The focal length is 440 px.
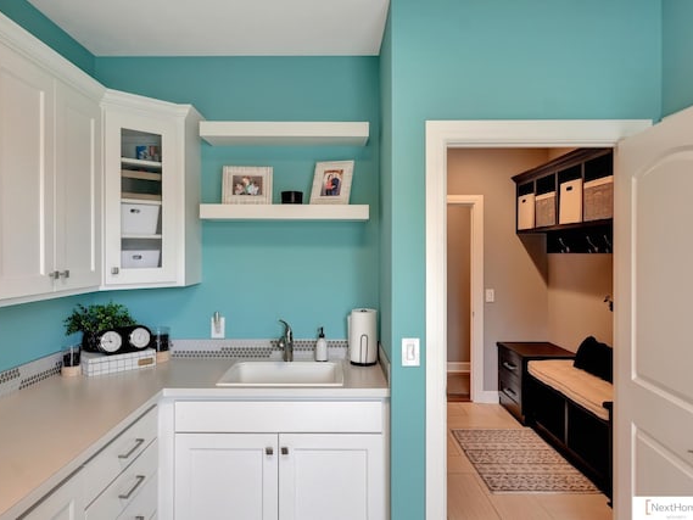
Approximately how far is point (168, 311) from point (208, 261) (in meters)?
0.36

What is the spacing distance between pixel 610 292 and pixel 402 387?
2312 millimetres

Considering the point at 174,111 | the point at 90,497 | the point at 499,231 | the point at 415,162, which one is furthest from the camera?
the point at 499,231

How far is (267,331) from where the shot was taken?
8.07 ft

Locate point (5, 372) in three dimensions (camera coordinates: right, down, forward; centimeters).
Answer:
(-141, 46, 176)

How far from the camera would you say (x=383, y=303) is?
2212 mm

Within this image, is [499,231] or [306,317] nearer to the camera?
[306,317]

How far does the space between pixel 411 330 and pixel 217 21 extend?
1680mm

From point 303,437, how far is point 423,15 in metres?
1.84

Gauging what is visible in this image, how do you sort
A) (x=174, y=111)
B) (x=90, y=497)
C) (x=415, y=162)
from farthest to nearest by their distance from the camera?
1. (x=174, y=111)
2. (x=415, y=162)
3. (x=90, y=497)

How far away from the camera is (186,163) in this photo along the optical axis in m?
2.21

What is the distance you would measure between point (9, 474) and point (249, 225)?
5.14ft

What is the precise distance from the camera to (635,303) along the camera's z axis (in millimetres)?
1654

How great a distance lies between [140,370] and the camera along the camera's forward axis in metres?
2.14

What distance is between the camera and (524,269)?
4388 mm

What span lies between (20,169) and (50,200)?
0.19m

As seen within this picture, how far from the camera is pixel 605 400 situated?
2.69m

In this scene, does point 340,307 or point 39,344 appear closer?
point 39,344

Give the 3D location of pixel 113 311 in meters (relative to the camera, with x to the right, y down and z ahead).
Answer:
(-1.20, 0.26, 2.21)

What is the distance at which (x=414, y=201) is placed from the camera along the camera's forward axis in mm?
1811

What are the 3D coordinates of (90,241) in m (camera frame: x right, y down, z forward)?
(-1.14, -0.08, 1.91)

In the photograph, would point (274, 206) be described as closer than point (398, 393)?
No

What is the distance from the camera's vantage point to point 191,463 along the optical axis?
1862 mm
